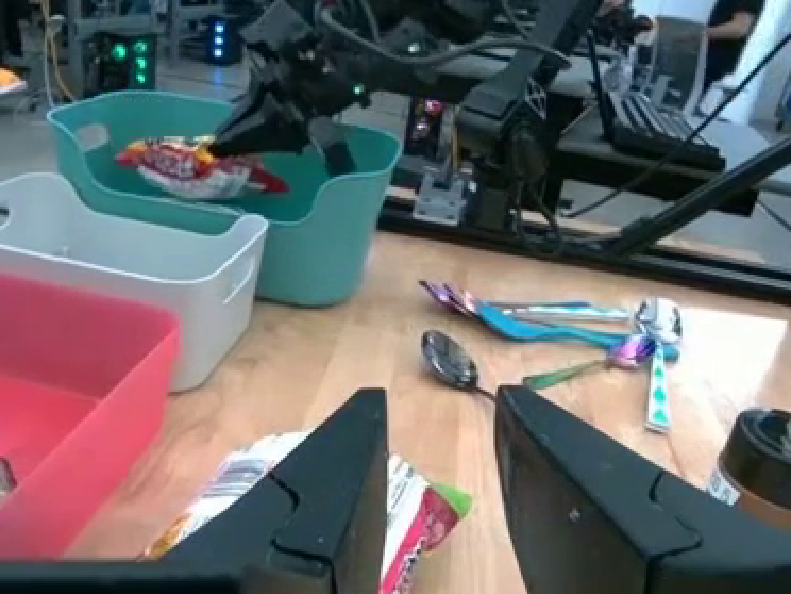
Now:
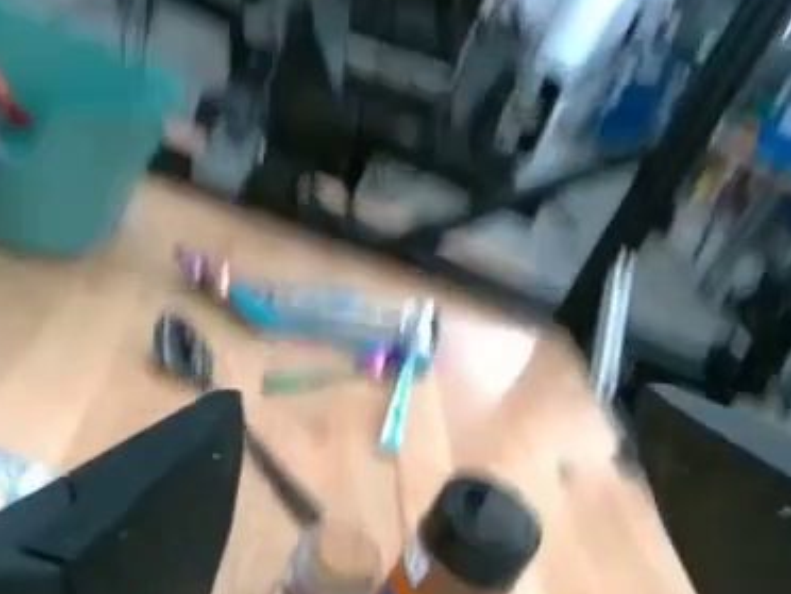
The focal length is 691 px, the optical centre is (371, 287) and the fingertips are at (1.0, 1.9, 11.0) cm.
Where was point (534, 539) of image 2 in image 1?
out of view
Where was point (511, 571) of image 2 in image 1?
out of view
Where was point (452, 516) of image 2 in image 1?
[757, 443]
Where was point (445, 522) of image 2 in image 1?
[748, 453]
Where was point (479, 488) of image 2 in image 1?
[780, 415]
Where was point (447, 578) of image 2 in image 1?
[761, 502]
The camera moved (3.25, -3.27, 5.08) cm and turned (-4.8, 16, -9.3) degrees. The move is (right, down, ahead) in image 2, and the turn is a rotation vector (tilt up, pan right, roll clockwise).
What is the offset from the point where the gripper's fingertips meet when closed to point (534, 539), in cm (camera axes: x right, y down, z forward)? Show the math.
Same point in image 1: out of view, so can't triangulate
Depth by eye ≈ 26.9 cm
Right of the camera = (x - centre x) × depth / focal length = (534 - 371) × 26.9 / 691 = 6.3 cm
Down from the camera = (y - centre y) × depth / focal length = (539 - 287) × 26.9 / 691 = 9.8 cm
From the fingertips = (right, down, depth) - fingertips = (6.3, 9.8, 26.9) - (1.0, 1.9, 11.0) = (5.3, 7.9, 15.9) cm
Between the fingers? no
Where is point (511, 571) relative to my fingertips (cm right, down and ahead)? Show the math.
Same point in image 1: out of view, so can't triangulate
Depth by eye ≈ 26.2 cm
Right of the camera = (x - centre x) × depth / focal length = (511 - 371) × 26.2 / 691 = 5.3 cm
Down from the camera = (y - centre y) × depth / focal length = (571 - 287) × 26.2 / 691 = 10.8 cm
From the fingertips = (right, down, depth) - fingertips = (5.3, 10.8, 26.2) - (1.0, 1.9, 11.0) = (4.3, 8.9, 15.2) cm
Between the fingers? no
